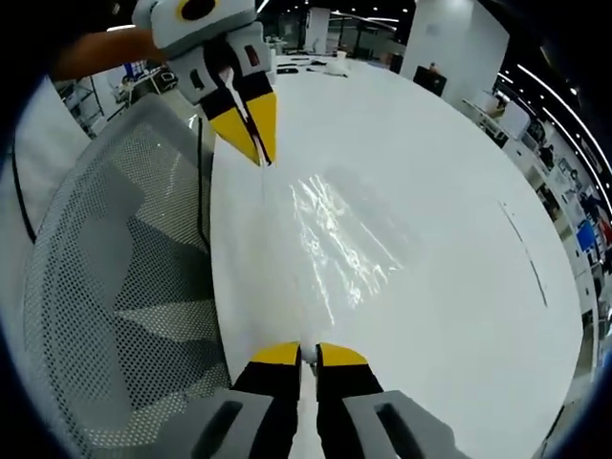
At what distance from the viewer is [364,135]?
0.35m

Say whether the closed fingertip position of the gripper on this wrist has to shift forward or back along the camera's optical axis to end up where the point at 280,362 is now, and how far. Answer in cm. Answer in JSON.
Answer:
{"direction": "back", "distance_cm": 5.0}

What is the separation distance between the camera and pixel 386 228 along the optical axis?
9.27 inches

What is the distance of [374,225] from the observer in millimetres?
236

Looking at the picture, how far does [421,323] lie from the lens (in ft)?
0.58

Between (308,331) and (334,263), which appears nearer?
(308,331)

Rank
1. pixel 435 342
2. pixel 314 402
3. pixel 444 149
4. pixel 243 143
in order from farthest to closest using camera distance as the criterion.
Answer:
pixel 444 149 > pixel 435 342 > pixel 314 402 > pixel 243 143

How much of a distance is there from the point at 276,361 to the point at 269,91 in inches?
6.24

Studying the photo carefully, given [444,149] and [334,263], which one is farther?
[444,149]

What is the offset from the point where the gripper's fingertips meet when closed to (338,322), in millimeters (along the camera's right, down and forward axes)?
(18, 18, 49)

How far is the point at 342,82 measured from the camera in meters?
0.57

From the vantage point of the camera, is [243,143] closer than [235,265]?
Yes

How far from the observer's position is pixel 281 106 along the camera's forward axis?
1.304 feet

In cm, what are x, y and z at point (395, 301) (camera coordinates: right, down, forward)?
(9.2, 5.9, 18.9)

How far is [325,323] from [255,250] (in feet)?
0.34

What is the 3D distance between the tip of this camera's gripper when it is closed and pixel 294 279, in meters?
0.07

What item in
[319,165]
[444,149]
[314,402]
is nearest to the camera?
[314,402]

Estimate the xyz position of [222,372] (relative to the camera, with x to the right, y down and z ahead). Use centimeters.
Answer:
(-8.0, 12.2, 15.2)

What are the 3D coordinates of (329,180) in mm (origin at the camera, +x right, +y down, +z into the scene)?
(32, -89, 269)

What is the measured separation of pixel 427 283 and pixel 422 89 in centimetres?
132.9

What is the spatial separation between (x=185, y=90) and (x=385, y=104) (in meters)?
0.61

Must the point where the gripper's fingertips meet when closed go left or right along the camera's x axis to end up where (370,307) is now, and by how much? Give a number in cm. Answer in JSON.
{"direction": "right", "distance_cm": 5.2}

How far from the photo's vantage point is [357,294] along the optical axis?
19.2 cm

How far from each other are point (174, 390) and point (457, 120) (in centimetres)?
117.0

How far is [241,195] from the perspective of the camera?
24.5cm

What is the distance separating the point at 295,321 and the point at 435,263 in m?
0.18

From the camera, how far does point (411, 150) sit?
344 millimetres
